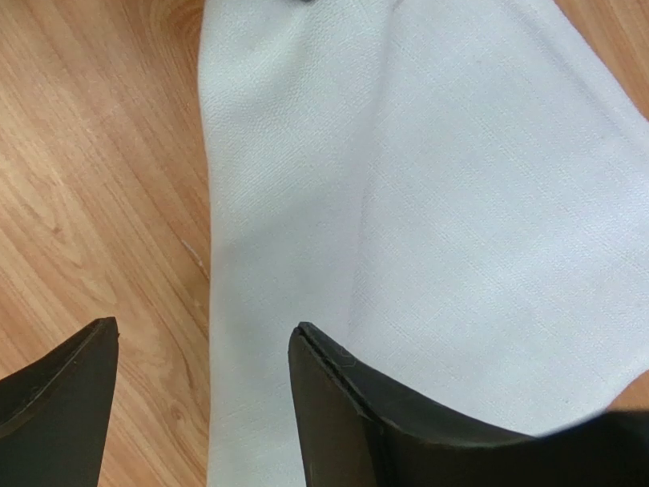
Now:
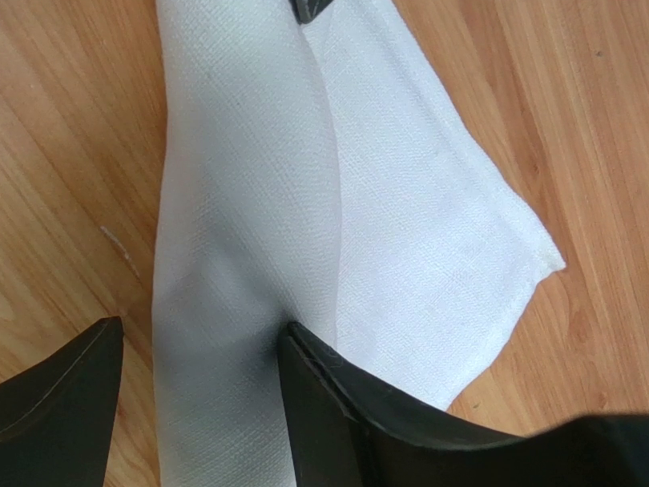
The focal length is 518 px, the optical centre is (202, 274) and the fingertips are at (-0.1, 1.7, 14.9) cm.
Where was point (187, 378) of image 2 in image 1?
[236, 375]
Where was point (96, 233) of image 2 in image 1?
[177, 244]
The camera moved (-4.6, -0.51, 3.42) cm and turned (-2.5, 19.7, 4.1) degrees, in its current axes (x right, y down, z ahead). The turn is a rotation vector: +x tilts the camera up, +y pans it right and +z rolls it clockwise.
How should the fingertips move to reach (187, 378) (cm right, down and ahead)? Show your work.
Same point in image 1: (236, 375)
Lens distortion: small
Corrected for the turn = (236, 375) rotated by (2.5, -19.7, -4.1) degrees = (61, 358)
Shift in x = 61 - 187 = -126 px
Pixels from centre = 61 - 202 = -141 px
Depth = (focal length * move right - pixels from centre * move ahead) / shift = (518 * (-4.6) - (-141) * 3.42) / (-126) = (-2382.8 - (-482.22)) / (-126) = -1900.58 / (-126) = 15.1 cm
Right of the camera = (x - centre x) * depth / focal length = (187 - 202) * 15.1 / 518 = -0.4 cm
Down from the camera = (y - centre y) * depth / focal length = (378 - 274) * 15.1 / 518 = 3.0 cm
From the fingertips = (right, down, depth) - fingertips = (-0.4, 3.0, 15.1) - (-0.1, 1.7, 14.9) = (-0.3, 1.3, 0.2) cm
If I closed now, would that point be between the fingertips? yes
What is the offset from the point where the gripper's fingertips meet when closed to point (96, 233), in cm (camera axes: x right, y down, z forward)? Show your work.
Same point in image 1: (177, 244)
Lens distortion: small
Corrected for the turn = (177, 244) rotated by (2.5, -19.7, -4.1) degrees = (-16, 226)
Shift in x = -16 - 96 = -112 px
Pixels from centre = -16 - 202 = -218 px
Depth = (focal length * move right - pixels from centre * move ahead) / shift = (518 * (-4.6) - (-218) * 3.42) / (-112) = (-2382.8 - (-745.56)) / (-112) = -1637.24 / (-112) = 14.6 cm
Right of the camera = (x - centre x) * depth / focal length = (96 - 202) * 14.6 / 518 = -3.0 cm
Down from the camera = (y - centre y) * depth / focal length = (233 - 274) * 14.6 / 518 = -1.2 cm
From the fingertips = (right, down, depth) - fingertips = (-3.0, -1.2, 14.6) - (-0.1, 1.7, 14.9) = (-2.9, -2.9, -0.3) cm
If I closed now, would that point be between the fingertips? no
